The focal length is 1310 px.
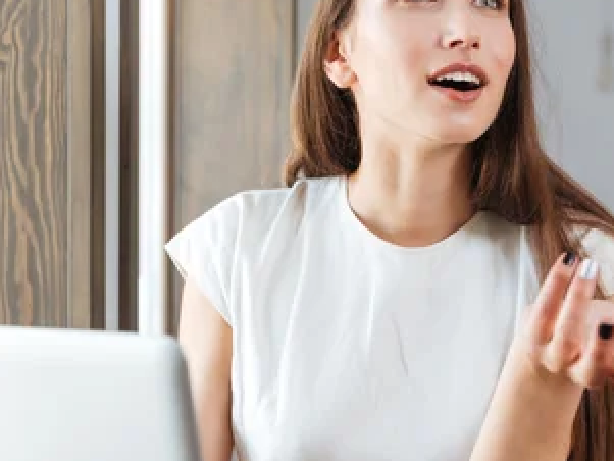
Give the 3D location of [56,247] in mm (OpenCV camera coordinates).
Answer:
(-299, 21, 1578)

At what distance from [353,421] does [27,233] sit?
0.51m

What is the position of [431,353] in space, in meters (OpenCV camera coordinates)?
(0.12, 0.12, 1.24)

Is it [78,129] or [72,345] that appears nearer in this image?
[72,345]

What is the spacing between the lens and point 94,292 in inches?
66.0

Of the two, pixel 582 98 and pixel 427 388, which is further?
pixel 582 98

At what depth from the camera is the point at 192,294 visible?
135 centimetres

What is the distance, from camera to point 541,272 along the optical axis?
1254 millimetres

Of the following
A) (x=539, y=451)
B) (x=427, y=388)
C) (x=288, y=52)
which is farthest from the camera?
(x=288, y=52)

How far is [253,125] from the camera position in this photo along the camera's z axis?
8.64 ft

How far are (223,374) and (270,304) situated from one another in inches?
3.4

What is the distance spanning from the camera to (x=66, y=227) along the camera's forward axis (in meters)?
1.58

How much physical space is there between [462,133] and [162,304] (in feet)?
4.39

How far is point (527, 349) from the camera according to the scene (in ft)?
2.75

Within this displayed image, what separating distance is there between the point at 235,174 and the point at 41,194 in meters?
1.10

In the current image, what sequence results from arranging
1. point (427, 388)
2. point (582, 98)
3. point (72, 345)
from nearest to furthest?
point (72, 345) < point (427, 388) < point (582, 98)

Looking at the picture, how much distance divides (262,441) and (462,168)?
0.33m

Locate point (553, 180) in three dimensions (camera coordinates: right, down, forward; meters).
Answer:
(0.25, -0.05, 1.31)

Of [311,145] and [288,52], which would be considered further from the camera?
[288,52]

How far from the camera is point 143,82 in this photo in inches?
98.3

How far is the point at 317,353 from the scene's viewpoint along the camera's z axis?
4.13ft

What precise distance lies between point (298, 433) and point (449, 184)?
294 mm

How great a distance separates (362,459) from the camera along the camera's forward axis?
1.20m
